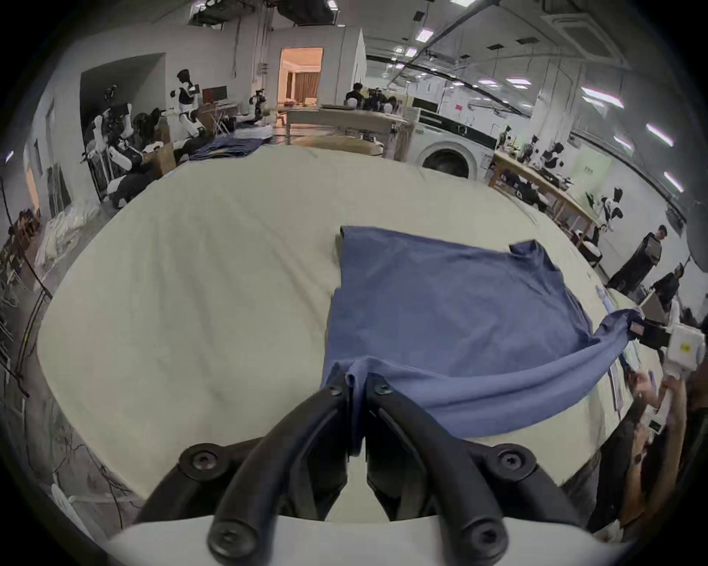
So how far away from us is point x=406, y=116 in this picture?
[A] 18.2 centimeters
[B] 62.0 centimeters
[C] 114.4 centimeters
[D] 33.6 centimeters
C
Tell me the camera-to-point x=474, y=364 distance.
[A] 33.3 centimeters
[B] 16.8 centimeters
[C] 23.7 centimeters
C
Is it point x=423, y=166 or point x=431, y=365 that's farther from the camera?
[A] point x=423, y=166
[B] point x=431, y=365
A
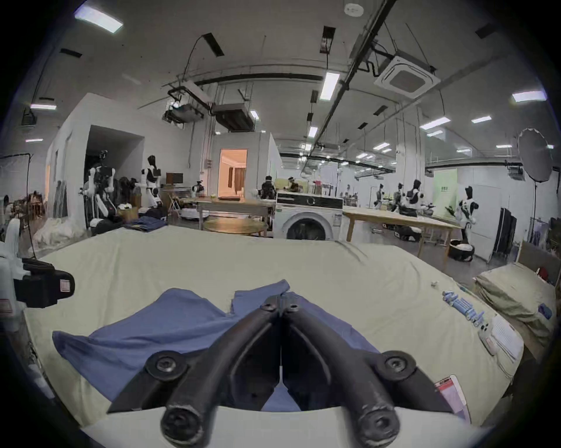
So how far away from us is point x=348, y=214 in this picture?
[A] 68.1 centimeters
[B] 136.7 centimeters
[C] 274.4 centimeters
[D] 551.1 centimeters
B
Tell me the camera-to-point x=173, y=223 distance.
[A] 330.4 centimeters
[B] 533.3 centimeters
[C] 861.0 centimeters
A
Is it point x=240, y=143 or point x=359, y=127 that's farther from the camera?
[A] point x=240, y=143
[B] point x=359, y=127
B
